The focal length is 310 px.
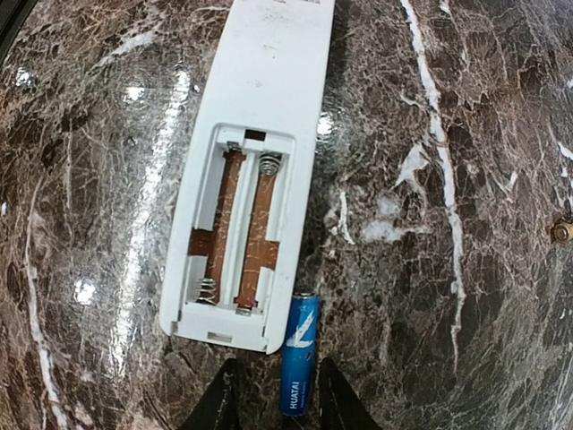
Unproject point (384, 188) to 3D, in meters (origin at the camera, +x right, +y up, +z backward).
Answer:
(0.038, 0.010, -0.106)

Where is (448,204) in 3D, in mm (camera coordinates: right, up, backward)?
(66, 4, -107)

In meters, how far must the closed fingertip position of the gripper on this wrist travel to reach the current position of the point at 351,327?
0.029

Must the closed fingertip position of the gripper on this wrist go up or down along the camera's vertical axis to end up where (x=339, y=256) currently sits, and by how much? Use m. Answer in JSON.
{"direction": "up", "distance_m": 0.038}

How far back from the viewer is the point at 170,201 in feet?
0.329

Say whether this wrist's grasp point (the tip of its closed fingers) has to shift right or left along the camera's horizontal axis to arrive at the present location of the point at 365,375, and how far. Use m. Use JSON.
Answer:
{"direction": "right", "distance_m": 0.032}

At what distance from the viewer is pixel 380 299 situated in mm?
102

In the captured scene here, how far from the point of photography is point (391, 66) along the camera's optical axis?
11.1 centimetres

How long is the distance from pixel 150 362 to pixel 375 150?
0.112 meters

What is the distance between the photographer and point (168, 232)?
9.9cm

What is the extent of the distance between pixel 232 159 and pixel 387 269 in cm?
6.5

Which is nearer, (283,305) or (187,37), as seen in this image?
(283,305)

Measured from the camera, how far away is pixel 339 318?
0.100 meters

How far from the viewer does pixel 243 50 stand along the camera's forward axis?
0.084 metres

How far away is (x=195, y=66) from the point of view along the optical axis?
0.105 m

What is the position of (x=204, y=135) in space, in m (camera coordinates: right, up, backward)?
(-0.021, 0.022, -0.083)

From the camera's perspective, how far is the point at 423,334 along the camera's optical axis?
0.333ft

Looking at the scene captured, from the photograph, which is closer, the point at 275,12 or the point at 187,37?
the point at 275,12

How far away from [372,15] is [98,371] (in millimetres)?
186

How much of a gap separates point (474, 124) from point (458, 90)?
0.056 ft

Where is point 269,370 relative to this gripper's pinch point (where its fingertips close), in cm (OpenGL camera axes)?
(-0.3, -0.1, -0.3)

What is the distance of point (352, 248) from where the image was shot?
0.337ft

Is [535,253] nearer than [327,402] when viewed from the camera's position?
No

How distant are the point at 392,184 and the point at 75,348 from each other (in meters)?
0.135

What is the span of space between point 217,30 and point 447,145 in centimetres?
10.5
